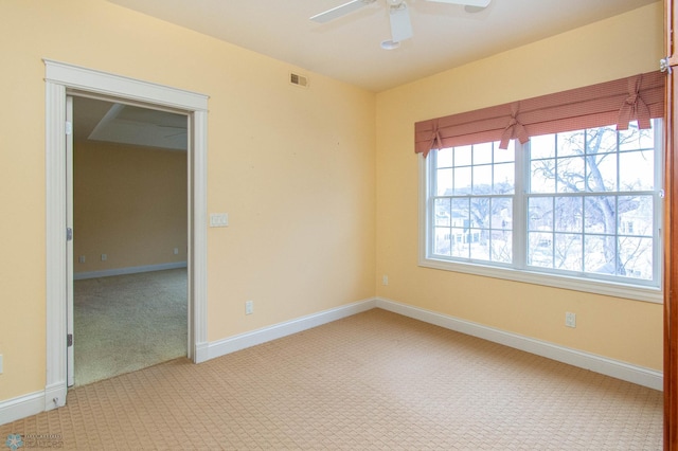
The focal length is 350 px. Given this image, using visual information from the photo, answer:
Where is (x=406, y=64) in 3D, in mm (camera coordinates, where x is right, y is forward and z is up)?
(681, 3584, 1635)

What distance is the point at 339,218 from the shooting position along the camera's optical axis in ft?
13.8

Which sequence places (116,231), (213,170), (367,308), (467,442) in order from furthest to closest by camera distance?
(116,231), (367,308), (213,170), (467,442)

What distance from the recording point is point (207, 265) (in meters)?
3.06

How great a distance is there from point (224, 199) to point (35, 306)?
1.48m

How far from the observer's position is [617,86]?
268 cm

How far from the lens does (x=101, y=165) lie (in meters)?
6.76

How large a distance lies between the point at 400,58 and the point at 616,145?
199 centimetres

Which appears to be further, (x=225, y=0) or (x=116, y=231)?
(x=116, y=231)

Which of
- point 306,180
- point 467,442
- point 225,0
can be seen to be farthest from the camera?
point 306,180

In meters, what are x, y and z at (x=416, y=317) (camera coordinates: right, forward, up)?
(0.91, 4.16, -1.08)

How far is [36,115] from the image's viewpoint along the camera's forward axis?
7.42ft

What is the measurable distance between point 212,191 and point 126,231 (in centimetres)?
516

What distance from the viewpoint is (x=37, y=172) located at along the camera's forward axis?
2275 mm

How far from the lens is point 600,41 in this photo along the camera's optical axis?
9.11 feet

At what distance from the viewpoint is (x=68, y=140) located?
2.45 metres

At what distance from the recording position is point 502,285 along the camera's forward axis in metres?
3.43

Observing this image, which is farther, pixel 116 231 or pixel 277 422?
pixel 116 231

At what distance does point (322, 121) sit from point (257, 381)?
2.70 m

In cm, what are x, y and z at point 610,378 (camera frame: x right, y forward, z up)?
(210, 273, -118)

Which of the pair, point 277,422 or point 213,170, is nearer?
point 277,422

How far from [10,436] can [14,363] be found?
0.42 m

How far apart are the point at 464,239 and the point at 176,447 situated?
312 cm
